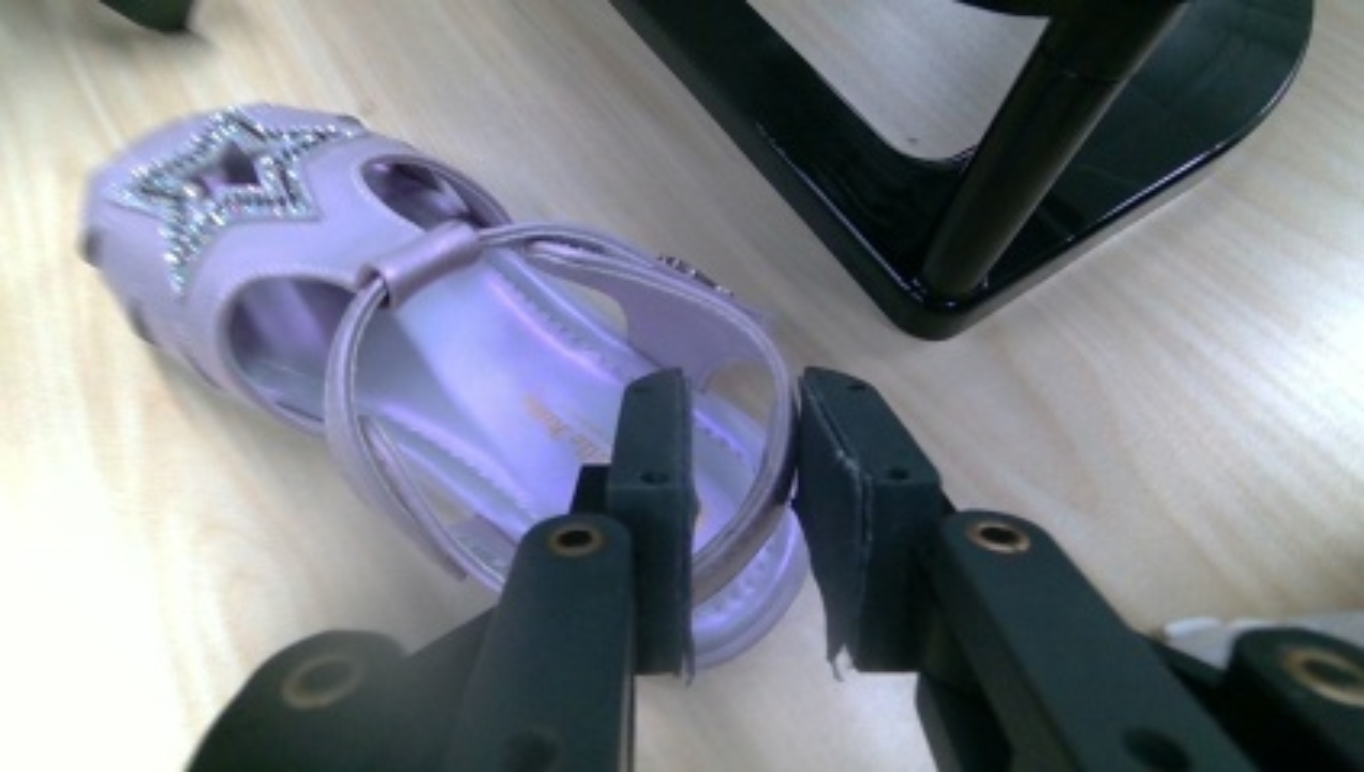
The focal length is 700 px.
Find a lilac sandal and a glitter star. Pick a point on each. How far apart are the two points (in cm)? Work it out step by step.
Lilac sandal: pixel (320, 265), depth ≈ 11.2 cm
Glitter star: pixel (230, 181), depth ≈ 13.0 cm
Offset in the image plane ≈ 3.2 cm
Depth offset = 13.0 - 11.2 = 1.8 cm
Distance = √(offset in the image plane² + depth offset²) = √(3.2² + 1.8²) = 3.7 cm
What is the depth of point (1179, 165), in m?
0.18
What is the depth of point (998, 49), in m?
0.22
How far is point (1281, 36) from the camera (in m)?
0.20
